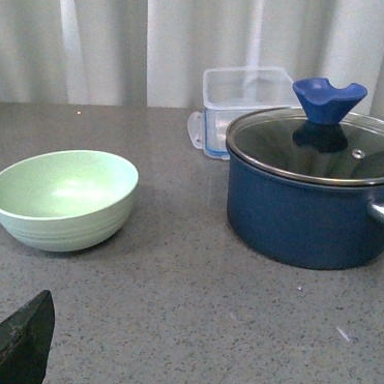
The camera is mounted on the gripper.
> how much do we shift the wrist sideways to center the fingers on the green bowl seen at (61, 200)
It's 13.0 cm to the left.
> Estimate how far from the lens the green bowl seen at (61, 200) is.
Around 41.6 cm.
